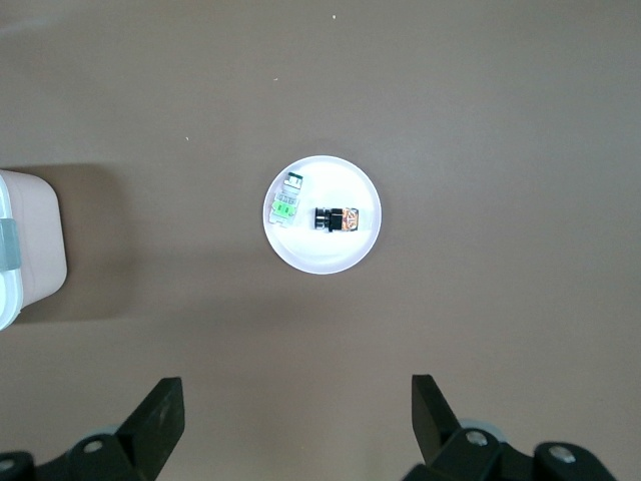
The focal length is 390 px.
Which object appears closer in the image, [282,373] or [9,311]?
[9,311]

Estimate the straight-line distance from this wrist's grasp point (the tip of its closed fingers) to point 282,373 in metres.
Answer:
0.519

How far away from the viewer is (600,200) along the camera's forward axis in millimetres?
614

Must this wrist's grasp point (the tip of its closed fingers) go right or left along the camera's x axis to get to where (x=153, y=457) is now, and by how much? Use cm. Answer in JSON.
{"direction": "left", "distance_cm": 4.4}

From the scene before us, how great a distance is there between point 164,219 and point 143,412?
55.2cm

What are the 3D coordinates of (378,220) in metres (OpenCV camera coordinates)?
(0.087, -0.033, 0.610)

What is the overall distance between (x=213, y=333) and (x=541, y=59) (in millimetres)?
679

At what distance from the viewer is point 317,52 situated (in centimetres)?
59.6

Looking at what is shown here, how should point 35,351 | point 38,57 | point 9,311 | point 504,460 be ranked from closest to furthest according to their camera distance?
1. point 504,460
2. point 9,311
3. point 38,57
4. point 35,351

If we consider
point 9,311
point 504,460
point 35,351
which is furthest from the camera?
point 35,351

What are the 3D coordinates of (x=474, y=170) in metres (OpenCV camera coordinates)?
(0.240, -0.113, 0.612)

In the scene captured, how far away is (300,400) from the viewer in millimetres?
658

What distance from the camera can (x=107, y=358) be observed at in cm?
65.5

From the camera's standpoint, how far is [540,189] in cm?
61.3

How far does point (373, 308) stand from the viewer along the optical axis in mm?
639

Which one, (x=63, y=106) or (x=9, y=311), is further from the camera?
(x=63, y=106)

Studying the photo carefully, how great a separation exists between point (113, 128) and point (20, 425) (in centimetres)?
53.9

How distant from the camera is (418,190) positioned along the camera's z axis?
0.617 metres

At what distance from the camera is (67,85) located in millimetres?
607

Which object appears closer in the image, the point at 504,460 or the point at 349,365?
the point at 504,460

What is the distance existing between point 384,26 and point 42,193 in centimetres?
58.0

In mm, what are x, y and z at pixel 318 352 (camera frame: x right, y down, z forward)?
(-6, 184, 649)

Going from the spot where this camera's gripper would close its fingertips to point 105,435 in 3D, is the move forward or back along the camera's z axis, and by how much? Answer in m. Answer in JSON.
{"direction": "back", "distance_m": 0.056}

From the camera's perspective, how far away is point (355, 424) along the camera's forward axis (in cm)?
66.2

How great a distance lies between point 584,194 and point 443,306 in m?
0.285

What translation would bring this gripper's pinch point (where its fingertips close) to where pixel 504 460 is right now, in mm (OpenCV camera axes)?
(57, -4, -65)

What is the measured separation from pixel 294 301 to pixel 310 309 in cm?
3.0
